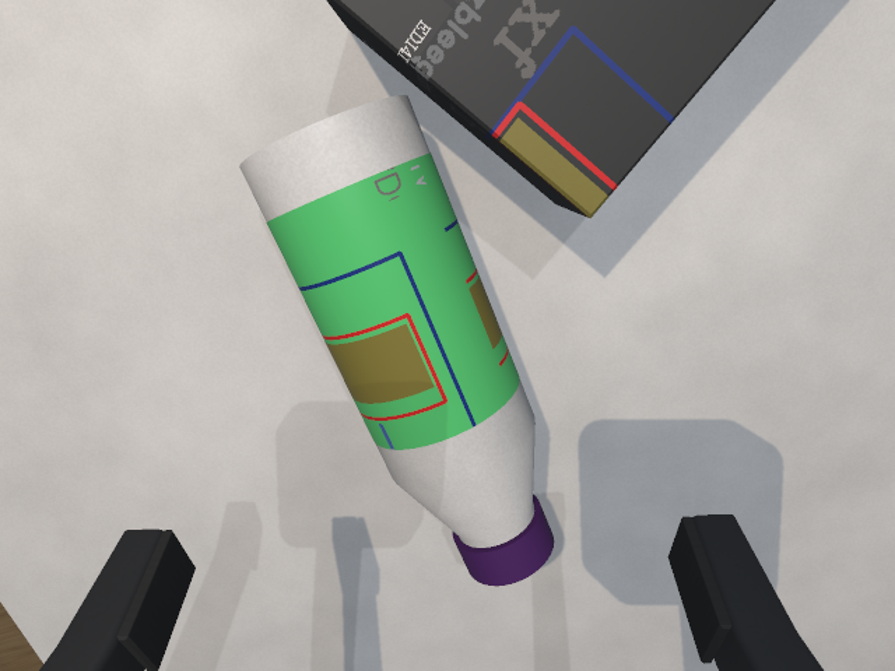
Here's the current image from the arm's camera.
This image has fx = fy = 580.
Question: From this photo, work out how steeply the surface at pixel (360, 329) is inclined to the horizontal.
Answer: 20 deg

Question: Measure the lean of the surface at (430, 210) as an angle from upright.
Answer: 37 deg

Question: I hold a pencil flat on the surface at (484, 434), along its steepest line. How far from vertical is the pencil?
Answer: 65 deg

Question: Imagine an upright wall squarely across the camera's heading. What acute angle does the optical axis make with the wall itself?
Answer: 17 deg

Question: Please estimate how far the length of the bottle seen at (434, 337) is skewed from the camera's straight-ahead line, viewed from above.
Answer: 22 deg

